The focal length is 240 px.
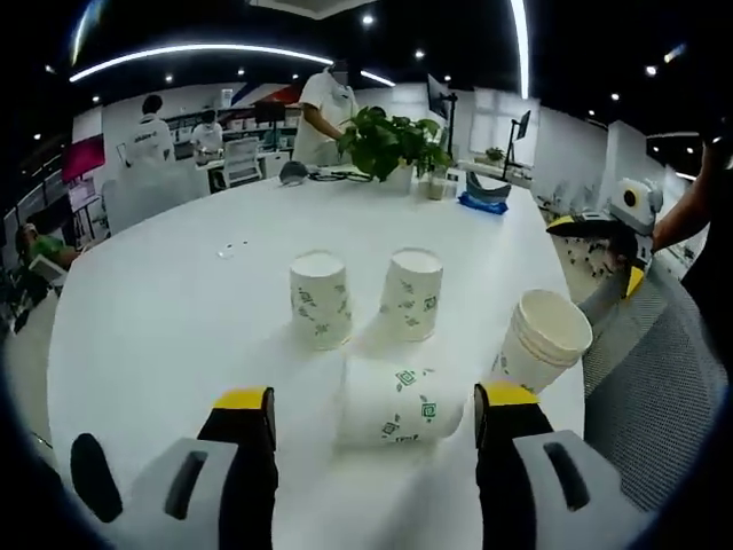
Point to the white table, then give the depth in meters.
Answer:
[172, 298], 0.277 meters

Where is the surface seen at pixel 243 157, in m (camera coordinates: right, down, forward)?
(-1.579, -1.438, 2.420)

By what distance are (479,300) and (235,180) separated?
3010 mm

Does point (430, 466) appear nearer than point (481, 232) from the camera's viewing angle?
Yes

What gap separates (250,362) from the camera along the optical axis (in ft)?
0.702

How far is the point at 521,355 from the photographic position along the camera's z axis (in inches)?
5.76

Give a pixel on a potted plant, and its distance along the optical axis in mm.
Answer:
(389,141), 651 mm

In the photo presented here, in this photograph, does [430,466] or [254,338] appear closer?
[430,466]

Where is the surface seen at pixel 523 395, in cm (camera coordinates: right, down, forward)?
(7.0, 5.5, 8.5)

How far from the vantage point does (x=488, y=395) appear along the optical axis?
0.091 meters

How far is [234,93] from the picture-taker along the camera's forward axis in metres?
3.633

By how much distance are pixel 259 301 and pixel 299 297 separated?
116 mm

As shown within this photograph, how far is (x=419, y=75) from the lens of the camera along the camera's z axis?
4.168m

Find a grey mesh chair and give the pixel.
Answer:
(652, 389)

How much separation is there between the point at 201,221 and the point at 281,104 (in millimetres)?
3997

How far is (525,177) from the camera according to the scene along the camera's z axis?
2708mm

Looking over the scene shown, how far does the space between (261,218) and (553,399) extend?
2.208ft

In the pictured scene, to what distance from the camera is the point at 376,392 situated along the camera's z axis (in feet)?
0.440

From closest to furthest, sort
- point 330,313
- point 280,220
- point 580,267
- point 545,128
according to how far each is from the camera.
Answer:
point 330,313 → point 280,220 → point 580,267 → point 545,128

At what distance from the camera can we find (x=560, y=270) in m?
0.427
